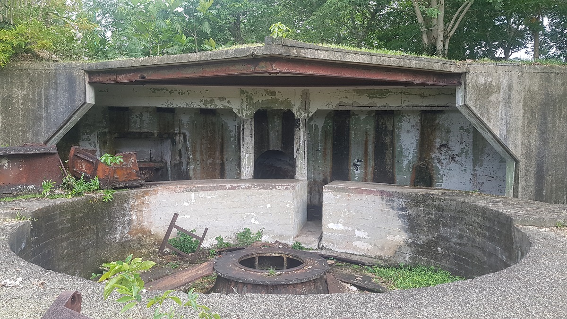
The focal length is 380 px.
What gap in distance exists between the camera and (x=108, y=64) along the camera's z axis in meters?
7.40

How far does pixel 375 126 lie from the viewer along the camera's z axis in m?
11.2

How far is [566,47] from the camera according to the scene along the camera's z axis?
1331cm

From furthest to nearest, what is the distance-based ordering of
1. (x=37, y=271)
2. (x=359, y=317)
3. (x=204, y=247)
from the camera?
(x=204, y=247)
(x=37, y=271)
(x=359, y=317)

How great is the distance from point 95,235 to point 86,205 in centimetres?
57

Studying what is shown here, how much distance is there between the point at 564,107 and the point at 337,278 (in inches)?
214

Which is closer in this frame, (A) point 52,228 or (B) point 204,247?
(A) point 52,228

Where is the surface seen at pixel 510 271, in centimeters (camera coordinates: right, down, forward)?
(207, 102, 348)

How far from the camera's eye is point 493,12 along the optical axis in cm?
1287

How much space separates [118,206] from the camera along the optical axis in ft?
22.4

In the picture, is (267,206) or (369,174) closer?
(267,206)

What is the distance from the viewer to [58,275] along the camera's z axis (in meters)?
3.21

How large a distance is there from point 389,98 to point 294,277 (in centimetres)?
601

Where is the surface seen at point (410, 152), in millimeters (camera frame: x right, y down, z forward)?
(3645, -203, 10914)

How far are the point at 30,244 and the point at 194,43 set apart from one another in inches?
444

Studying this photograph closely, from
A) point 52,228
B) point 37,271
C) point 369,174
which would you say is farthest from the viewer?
point 369,174

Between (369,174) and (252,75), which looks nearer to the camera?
(252,75)

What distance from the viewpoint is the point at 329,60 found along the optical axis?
6531 millimetres

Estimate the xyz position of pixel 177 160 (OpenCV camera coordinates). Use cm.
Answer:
(-314, 3, 1132)

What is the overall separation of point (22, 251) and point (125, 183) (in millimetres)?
2528

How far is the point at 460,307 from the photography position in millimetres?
2715

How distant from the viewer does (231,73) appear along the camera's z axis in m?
6.71

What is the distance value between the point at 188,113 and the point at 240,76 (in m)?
3.47
